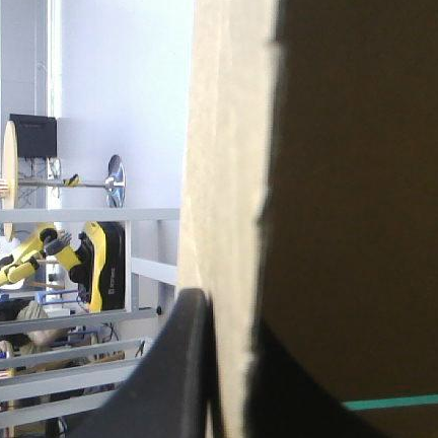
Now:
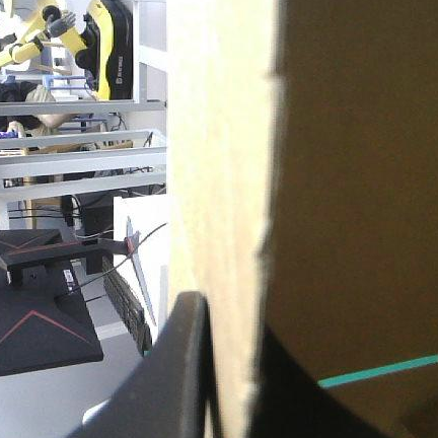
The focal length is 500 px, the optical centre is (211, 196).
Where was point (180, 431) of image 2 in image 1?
on the gripper
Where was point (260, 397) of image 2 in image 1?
on the gripper
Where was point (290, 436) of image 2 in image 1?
on the gripper
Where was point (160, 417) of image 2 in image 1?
on the gripper
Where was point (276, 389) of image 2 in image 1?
on the gripper
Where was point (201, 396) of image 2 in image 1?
on the gripper
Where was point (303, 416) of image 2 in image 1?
on the gripper
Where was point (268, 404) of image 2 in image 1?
on the gripper
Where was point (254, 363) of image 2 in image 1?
on the gripper
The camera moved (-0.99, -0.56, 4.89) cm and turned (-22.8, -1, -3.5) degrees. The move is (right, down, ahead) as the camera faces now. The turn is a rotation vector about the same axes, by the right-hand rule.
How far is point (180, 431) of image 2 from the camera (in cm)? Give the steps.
Same point in image 1: it moves with the camera, so can't triangulate
Depth by eye ~ 6.5 cm
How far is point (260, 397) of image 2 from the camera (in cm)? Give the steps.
Same point in image 1: it moves with the camera, so can't triangulate
Depth by eye ~ 7.4 cm
